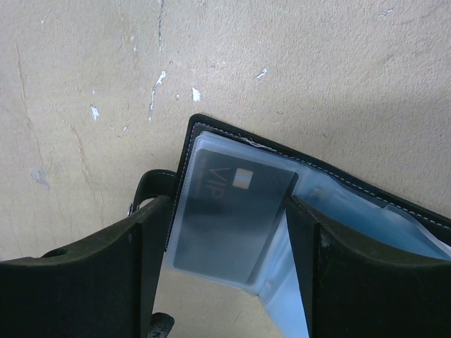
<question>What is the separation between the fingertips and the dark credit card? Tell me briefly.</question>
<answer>Measured from the fingertips, the dark credit card is 0.4 in away.</answer>
